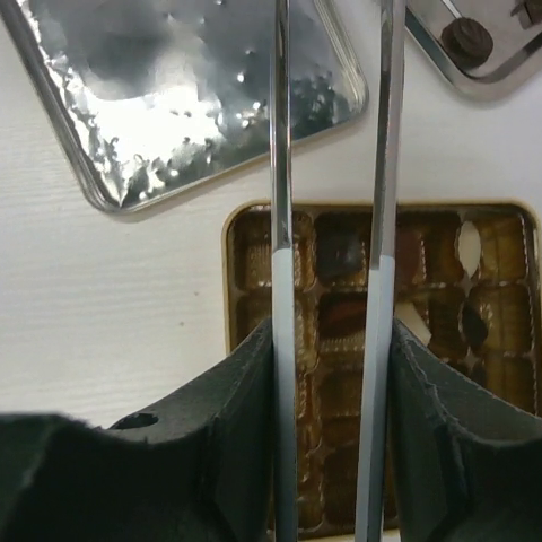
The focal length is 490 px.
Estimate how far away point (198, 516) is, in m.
0.061
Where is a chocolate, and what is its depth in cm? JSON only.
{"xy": [464, 38], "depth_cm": 32.3}
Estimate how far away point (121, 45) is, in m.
0.295
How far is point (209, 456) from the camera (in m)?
0.061
